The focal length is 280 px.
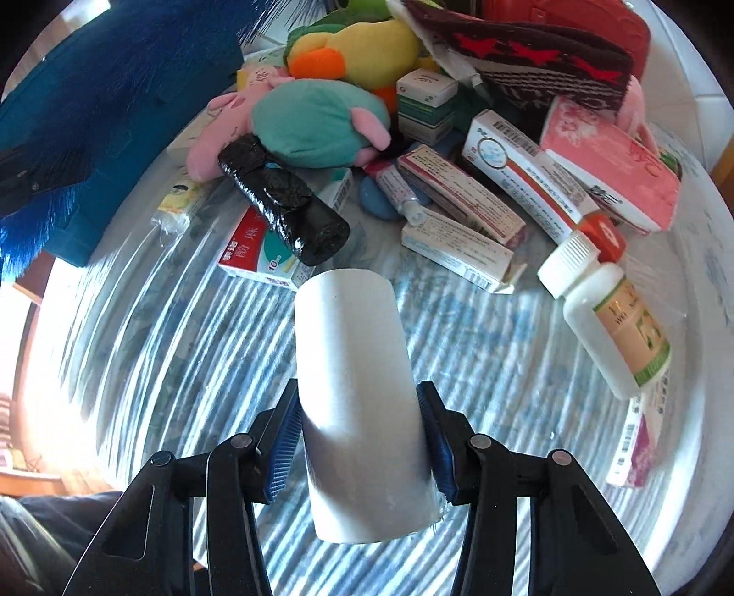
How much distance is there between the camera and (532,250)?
16.9 cm

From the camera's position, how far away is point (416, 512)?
0.238ft

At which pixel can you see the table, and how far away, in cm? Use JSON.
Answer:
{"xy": [482, 358], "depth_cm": 15.4}

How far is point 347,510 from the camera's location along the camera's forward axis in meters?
0.075

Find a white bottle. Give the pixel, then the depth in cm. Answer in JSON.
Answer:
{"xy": [605, 321], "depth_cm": 11.1}

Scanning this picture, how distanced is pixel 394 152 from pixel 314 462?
0.221 meters

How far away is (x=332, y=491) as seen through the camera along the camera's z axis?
0.263 feet

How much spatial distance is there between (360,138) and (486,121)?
3.51 inches

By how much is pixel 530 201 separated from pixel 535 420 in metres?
0.144

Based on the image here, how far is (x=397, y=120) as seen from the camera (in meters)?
0.207

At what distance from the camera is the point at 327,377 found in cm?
9.5

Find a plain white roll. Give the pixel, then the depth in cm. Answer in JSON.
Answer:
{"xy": [358, 390], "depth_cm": 9.1}

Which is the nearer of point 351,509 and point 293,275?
point 351,509

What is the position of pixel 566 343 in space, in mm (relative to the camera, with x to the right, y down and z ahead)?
(132, 19, 146)

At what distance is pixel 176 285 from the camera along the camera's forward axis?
0.681ft

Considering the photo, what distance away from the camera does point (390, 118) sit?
0.206 meters

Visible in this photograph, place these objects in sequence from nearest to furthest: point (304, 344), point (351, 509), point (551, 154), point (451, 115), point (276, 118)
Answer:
1. point (351, 509)
2. point (304, 344)
3. point (551, 154)
4. point (276, 118)
5. point (451, 115)

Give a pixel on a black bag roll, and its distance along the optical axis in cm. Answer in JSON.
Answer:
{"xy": [285, 201], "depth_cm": 15.3}

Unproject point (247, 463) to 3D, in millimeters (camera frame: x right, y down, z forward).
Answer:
(-33, 44, 69)

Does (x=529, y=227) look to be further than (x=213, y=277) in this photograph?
No

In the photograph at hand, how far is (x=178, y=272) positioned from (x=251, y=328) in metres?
0.102
